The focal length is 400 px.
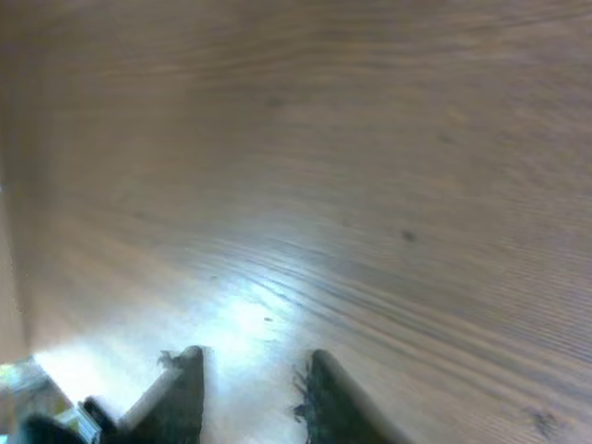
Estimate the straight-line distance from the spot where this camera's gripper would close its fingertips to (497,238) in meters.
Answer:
0.16

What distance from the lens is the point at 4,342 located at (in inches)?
33.18

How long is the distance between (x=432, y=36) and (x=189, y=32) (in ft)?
0.69

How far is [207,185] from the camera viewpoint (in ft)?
1.15

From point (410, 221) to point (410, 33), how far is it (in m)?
0.10

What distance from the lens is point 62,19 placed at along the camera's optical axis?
1.587 feet

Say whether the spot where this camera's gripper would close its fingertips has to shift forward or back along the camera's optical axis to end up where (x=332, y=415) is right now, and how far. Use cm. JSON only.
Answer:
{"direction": "back", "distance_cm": 3.1}

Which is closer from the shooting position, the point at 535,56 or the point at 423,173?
the point at 535,56

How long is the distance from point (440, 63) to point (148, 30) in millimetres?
285

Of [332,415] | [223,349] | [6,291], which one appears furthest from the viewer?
[6,291]

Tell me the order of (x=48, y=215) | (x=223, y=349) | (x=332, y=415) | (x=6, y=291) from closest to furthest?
(x=332, y=415), (x=223, y=349), (x=48, y=215), (x=6, y=291)

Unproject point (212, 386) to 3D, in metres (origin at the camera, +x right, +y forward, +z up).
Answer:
(-0.085, 0.401, -0.168)

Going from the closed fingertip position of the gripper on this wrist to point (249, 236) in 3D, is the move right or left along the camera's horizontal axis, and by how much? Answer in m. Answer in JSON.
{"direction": "left", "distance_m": 0.030}

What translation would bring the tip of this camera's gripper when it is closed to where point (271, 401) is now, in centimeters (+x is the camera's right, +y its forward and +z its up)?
(-1.3, 25.1, -12.1)

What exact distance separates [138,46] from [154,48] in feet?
0.10

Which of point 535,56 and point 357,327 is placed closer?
point 535,56

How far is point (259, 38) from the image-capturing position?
0.29 m

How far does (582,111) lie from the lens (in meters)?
0.18

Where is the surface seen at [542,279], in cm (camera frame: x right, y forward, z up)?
(11.8, 20.3, -2.8)

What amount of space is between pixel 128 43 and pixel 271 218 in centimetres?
25.3

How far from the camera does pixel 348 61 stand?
24.7cm

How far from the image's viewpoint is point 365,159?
0.822ft

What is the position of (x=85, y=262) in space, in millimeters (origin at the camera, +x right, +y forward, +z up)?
(-309, 562, -59)

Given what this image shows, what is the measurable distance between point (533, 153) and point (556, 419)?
0.433 feet

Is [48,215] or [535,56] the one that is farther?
[48,215]

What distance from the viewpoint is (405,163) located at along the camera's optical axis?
23.5cm

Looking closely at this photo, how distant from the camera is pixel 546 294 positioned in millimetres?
202
